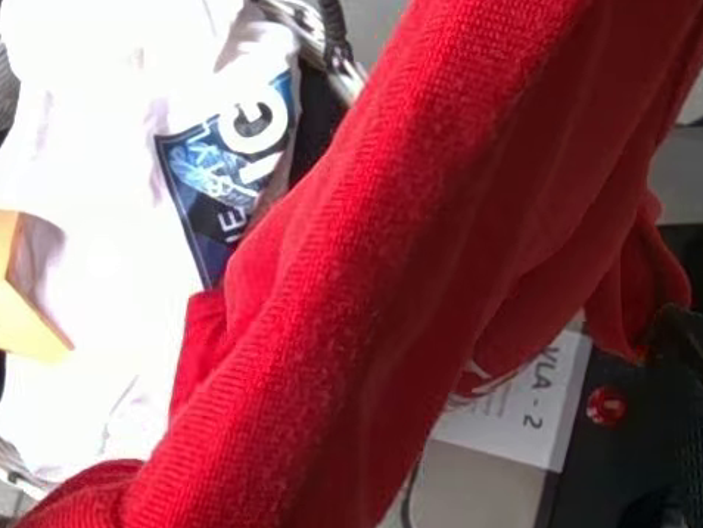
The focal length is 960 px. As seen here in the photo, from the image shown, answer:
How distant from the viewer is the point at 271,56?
0.664 m

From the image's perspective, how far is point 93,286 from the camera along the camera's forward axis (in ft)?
2.121

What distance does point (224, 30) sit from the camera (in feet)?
2.135

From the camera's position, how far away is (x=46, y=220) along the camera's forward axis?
0.654 metres

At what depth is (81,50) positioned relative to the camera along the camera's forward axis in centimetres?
65.9

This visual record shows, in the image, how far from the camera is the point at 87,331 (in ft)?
2.103

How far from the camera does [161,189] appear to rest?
0.648m

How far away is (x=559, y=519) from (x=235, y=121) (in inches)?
14.37

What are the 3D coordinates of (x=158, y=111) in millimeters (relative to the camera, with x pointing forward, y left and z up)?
(651, 133, 102)

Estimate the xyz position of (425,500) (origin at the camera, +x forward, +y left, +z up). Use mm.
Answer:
(697, -52, -173)

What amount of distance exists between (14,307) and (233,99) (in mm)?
205

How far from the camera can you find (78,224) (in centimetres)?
65.5

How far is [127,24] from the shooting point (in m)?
0.657

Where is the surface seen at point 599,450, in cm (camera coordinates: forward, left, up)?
(71.3, -17.7, -13.7)
